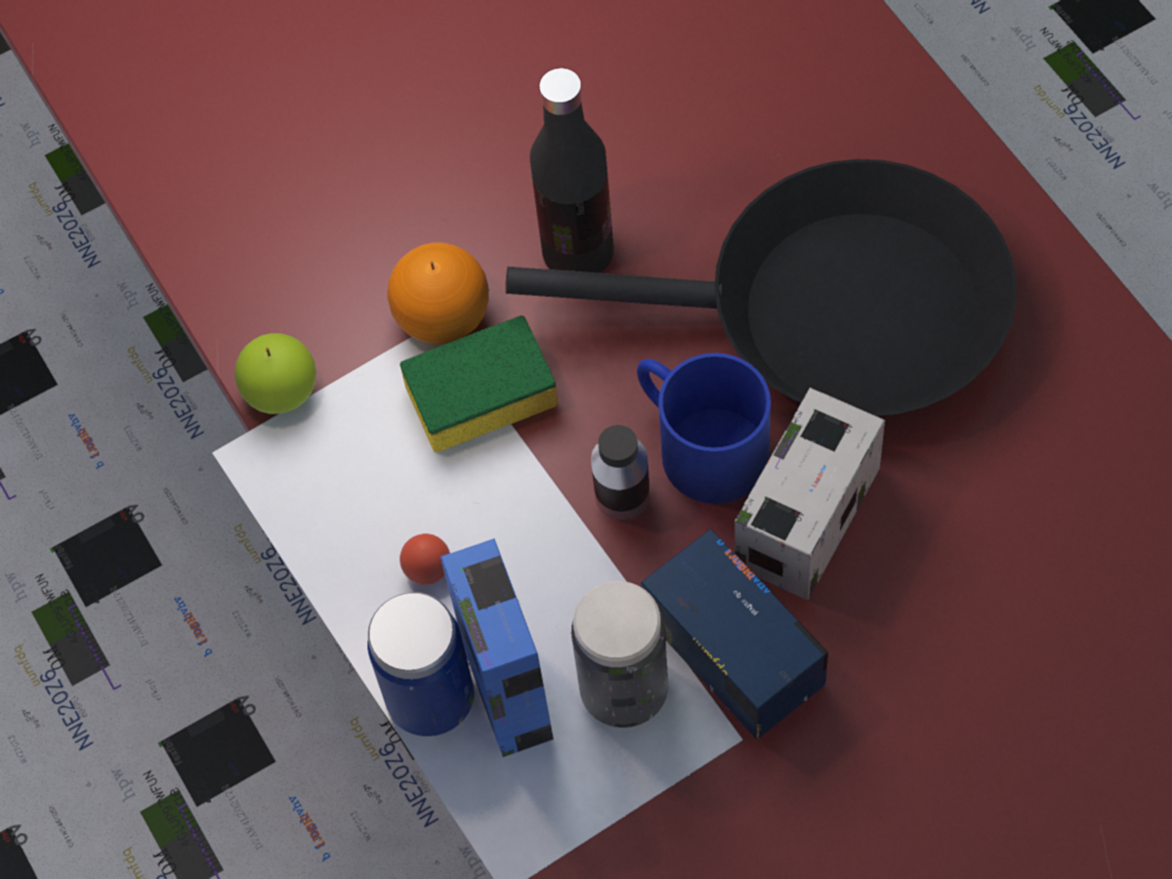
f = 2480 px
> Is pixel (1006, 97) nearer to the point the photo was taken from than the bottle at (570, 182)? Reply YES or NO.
NO
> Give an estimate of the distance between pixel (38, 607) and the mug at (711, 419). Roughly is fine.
1.1 m
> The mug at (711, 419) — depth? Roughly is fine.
2.0 m
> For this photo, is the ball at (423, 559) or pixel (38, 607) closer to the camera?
The ball at (423, 559)
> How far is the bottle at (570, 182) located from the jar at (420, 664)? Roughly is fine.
0.4 m
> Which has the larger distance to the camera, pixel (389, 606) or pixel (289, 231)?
Pixel (289, 231)
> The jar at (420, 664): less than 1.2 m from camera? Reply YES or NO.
NO
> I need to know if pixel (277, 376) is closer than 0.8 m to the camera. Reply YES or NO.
NO
